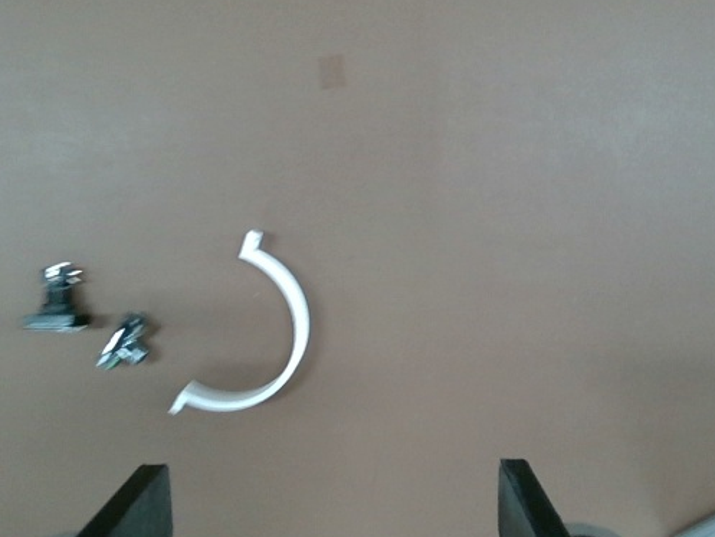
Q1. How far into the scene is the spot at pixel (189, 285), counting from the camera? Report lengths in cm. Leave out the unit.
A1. 55.2

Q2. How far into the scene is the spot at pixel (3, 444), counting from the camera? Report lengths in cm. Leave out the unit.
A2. 58.9

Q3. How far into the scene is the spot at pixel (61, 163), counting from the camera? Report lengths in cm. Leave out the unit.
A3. 54.6

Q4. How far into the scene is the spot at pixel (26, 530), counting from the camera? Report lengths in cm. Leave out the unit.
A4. 60.0

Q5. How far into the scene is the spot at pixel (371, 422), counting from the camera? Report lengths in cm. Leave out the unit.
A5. 55.6

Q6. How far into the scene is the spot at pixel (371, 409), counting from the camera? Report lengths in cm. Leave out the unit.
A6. 55.4

